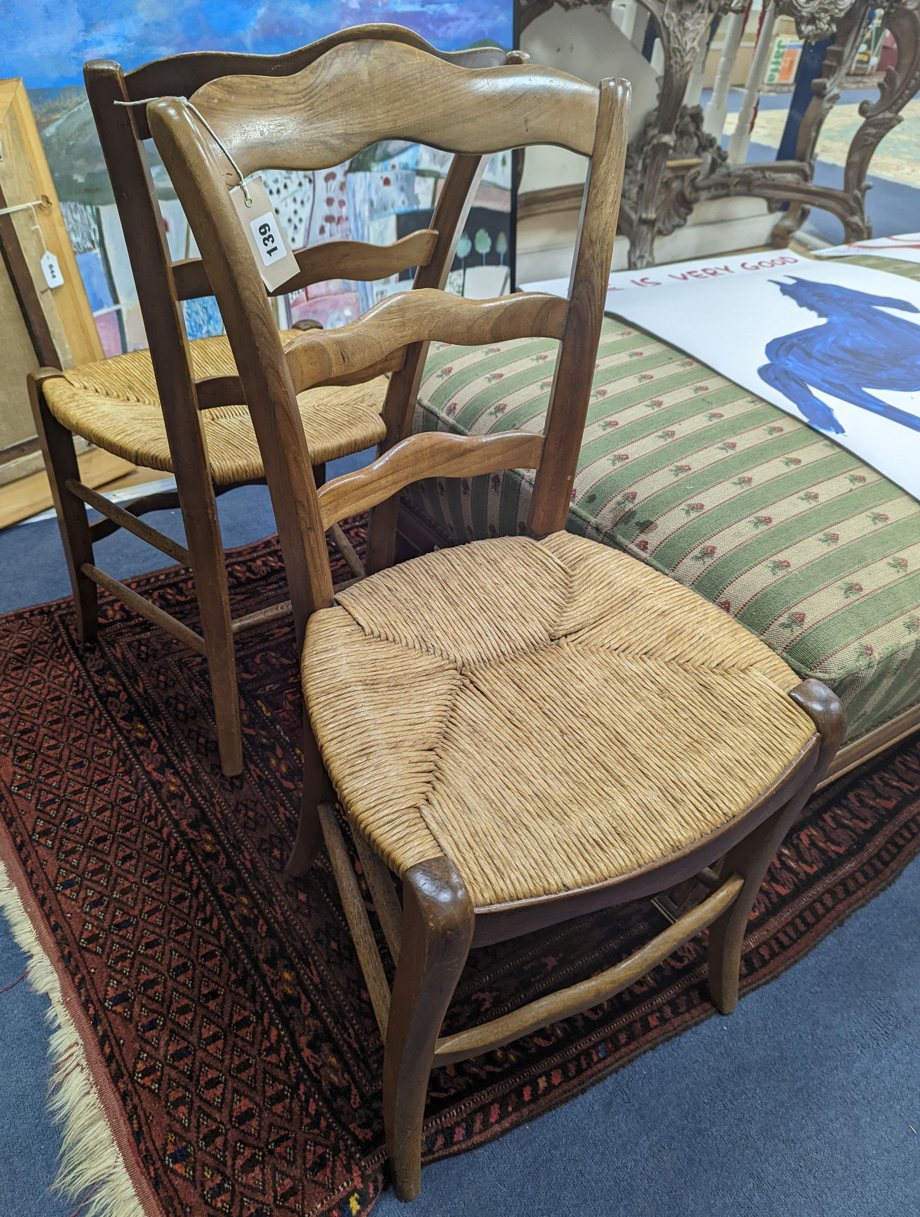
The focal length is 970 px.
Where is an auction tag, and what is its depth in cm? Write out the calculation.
Location: (264, 234)
Opposite edges: (246, 183), (283, 282)
Apparent span = √((283 - 246)² + (282 - 183)²) = 106 px
Actual span ≈ 7.8 cm
Distance from the camera = focal length × actual span / apparent span = 970 × 7.8 / 106 = 71.4 cm
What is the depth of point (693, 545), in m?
1.02
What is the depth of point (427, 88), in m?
0.74
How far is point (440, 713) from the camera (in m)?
0.78
